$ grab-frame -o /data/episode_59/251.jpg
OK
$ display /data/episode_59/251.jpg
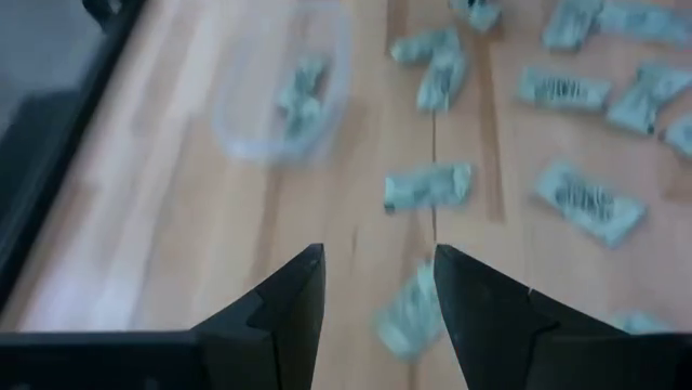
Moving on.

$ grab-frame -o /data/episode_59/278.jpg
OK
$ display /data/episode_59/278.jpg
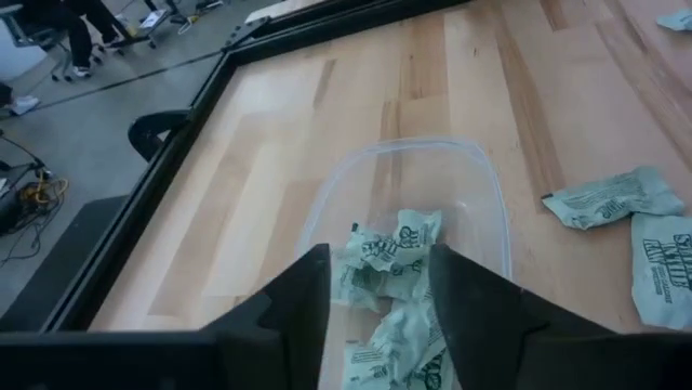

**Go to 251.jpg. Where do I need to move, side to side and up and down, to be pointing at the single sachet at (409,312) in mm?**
27mm to the right and 84mm down.

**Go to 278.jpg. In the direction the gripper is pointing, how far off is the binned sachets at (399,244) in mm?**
81mm.

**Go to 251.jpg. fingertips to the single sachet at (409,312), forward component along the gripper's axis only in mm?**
82mm.

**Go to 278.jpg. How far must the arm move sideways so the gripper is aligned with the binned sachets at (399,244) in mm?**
18mm to the right.

